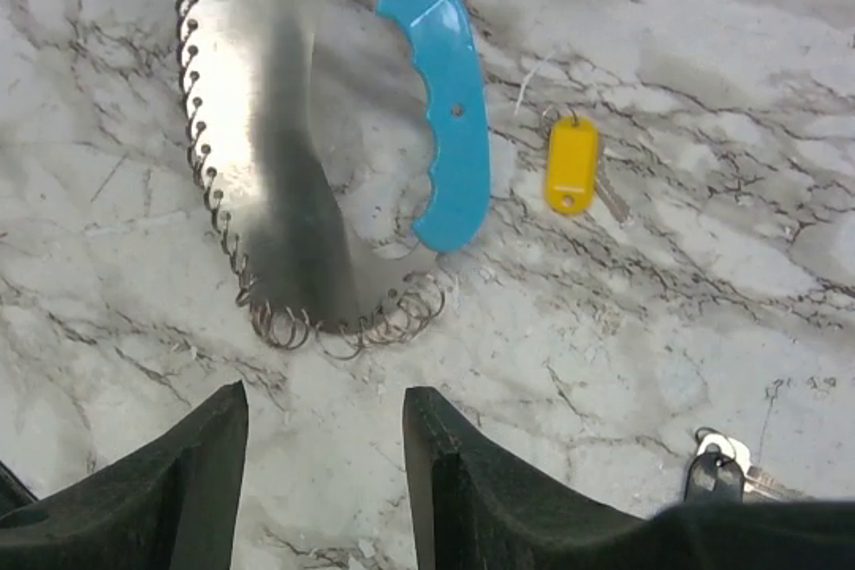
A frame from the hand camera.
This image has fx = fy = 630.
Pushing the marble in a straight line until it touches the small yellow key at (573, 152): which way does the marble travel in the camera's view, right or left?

right

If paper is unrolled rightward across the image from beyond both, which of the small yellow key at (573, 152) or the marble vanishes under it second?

the small yellow key

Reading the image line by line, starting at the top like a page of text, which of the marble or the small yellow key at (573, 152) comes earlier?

the small yellow key

